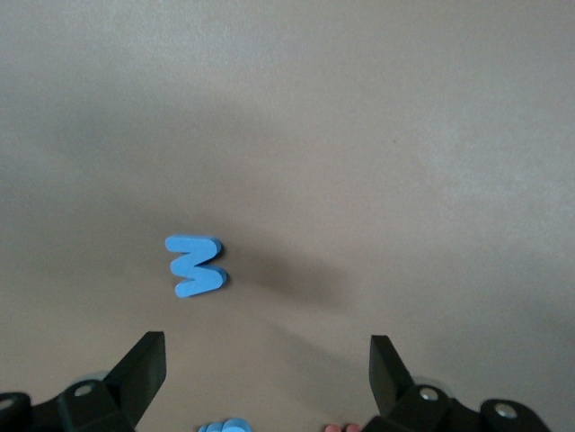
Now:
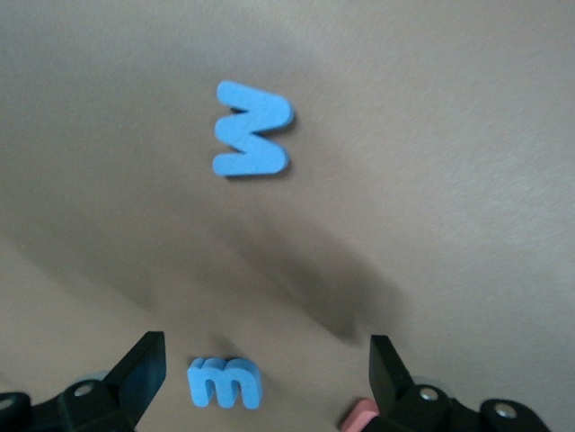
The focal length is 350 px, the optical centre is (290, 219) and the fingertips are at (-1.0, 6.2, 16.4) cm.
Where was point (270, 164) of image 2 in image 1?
[213, 283]
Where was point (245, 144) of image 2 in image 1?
[193, 274]
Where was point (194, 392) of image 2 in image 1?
out of view
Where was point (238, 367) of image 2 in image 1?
[232, 426]
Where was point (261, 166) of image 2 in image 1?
[208, 285]
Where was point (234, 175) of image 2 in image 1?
[192, 295]
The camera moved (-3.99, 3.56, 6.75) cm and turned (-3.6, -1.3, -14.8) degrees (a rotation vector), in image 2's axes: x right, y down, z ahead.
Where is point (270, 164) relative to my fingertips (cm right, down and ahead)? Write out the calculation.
Match in image 1: (213, 283)
Lens distortion: small
With the camera's turn undone = (213, 283) rotated by (3.6, 1.3, 14.8) degrees = (211, 240)
Disparity in y = 240 − 164 = 76 px
Pixels from centre = 240 − 219 = 21 px
Depth = (focal length × move down − pixels from centre × move ahead) ÷ disparity = (350 × 3.56 − 21 × 6.75) ÷ 76 = (1246 − 141.75) ÷ 76 = 1104.25 ÷ 76 = 14.5 cm
Right of the camera = (x − centre x) × depth ÷ focal length = (270 − 290) × 14.5 ÷ 350 = -0.8 cm
Down from the camera = (y − centre y) × depth ÷ focal length = (164 − 219) × 14.5 ÷ 350 = -2.3 cm
From the fingertips = (right, down, depth) − fingertips = (-0.8, -2.3, 14.5) − (-1.0, 6.2, 16.4) = (0.2, -8.5, -1.9) cm
Is that point where the fingertips would close? no
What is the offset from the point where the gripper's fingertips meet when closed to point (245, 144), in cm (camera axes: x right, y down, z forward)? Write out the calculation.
Match in image 1: (193, 274)
Lens distortion: small
With the camera's turn undone = (193, 274) rotated by (3.6, 1.3, 14.8) degrees = (194, 226)
Disparity in y = 226 − 144 = 82 px
Pixels from centre = 226 − 219 = 7 px
Depth = (focal length × move down − pixels from centre × move ahead) ÷ disparity = (350 × 3.56 − 7 × 6.75) ÷ 82 = (1246 − 47.25) ÷ 82 = 1198.75 ÷ 82 = 14.6 cm
Right of the camera = (x − centre x) × depth ÷ focal length = (245 − 290) × 14.6 ÷ 350 = -1.9 cm
Down from the camera = (y − centre y) × depth ÷ focal length = (144 − 219) × 14.6 ÷ 350 = -3.1 cm
From the fingertips = (right, down, depth) − fingertips = (-1.9, -3.1, 14.6) − (-1.0, 6.2, 16.4) = (-0.9, -9.3, -1.8) cm
Is that point where the fingertips would close? no
